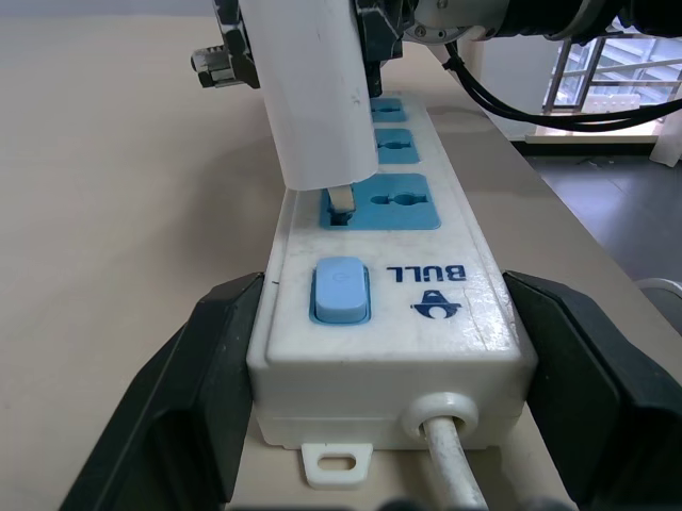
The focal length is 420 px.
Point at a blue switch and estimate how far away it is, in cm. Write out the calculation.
Location: (339, 284)
Edge pixels: (313, 290), (368, 290)
Span in the image = 368 − 313 = 55 px
Real span ≈ 1.1 cm
Distance = focal length × real span ÷ span in the image = 420 × 1.1 ÷ 55 = 8.4 cm
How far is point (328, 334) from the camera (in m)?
0.084
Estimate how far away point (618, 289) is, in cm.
14.4
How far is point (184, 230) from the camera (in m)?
0.166
